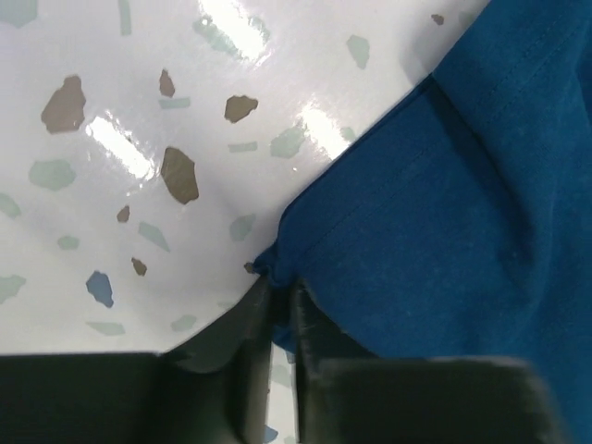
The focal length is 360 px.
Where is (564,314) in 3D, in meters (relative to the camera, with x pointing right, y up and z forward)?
(0.127, -0.044, 0.173)

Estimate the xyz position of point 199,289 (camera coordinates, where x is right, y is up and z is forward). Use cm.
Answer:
(-4.2, -2.6, 14.7)

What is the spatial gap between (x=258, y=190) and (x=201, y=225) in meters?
0.026

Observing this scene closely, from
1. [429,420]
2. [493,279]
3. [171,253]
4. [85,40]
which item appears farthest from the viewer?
[493,279]

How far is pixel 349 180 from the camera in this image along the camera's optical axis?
14.1 centimetres

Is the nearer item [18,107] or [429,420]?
[429,420]

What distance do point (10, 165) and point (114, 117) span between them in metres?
0.039

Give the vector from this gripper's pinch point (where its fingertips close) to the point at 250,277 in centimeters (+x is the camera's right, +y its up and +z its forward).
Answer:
(-1.3, 0.3, 0.1)

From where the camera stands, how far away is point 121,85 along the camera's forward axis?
0.395 ft

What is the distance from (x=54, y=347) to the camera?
0.145 metres

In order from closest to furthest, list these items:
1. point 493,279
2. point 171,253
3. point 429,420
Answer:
point 429,420
point 171,253
point 493,279

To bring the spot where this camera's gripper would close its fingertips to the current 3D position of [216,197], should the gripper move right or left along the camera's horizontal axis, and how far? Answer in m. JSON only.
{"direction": "left", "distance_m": 0.024}

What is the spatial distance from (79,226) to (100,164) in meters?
0.025

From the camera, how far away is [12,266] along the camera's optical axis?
133 millimetres

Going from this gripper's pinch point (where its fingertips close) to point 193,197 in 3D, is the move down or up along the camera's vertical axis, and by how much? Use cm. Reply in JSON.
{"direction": "up", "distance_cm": 3.5}

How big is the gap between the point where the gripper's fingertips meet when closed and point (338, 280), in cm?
2.4

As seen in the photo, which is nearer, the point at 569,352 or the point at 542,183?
the point at 542,183

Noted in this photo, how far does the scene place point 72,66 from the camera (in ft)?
0.383

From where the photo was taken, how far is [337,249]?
0.486ft

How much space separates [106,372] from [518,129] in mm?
153

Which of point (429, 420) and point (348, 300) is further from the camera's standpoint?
point (348, 300)

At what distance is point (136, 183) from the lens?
13.1cm

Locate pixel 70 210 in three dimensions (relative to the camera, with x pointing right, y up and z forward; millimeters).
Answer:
(-84, 5, 130)

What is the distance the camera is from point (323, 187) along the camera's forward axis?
141 millimetres

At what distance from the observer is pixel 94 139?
124 millimetres

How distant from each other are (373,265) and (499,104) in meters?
0.078

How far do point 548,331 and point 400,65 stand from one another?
0.480 feet
